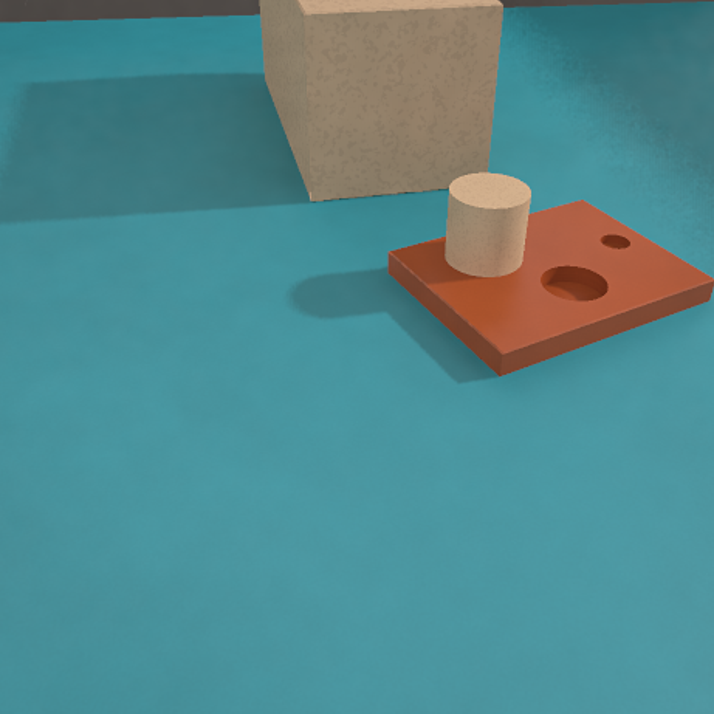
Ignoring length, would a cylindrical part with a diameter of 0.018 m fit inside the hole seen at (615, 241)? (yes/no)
No.
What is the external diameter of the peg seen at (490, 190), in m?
Approx. 0.027 m.
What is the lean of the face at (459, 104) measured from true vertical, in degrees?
Approx. 0 degrees.
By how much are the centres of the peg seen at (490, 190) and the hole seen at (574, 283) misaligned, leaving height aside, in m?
Approx. 0.033 m.
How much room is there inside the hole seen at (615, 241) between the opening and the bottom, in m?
Approx. 0.003 m.
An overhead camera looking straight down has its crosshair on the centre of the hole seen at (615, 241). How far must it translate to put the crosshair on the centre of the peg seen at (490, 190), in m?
Approx. 0.050 m.
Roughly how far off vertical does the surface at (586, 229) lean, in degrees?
Approx. 90 degrees.
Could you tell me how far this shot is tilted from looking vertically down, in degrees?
Approx. 53 degrees.
